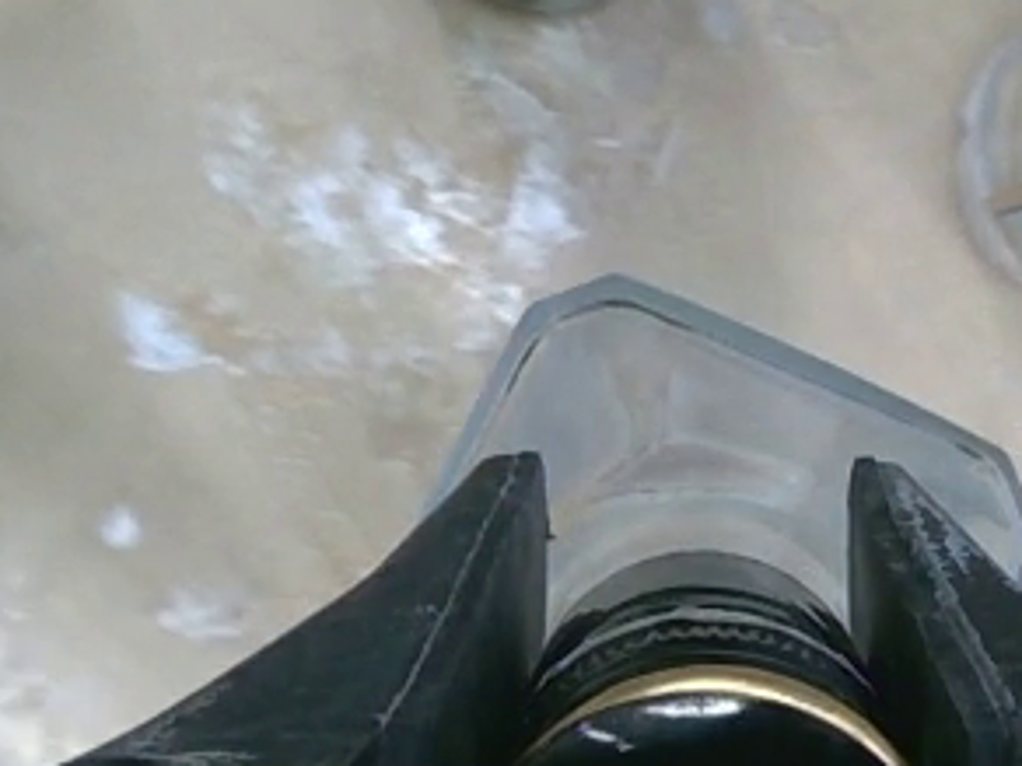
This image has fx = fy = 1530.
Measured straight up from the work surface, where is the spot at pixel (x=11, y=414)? Roughly 0.0 cm.
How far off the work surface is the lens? Roughly 40.0 cm.
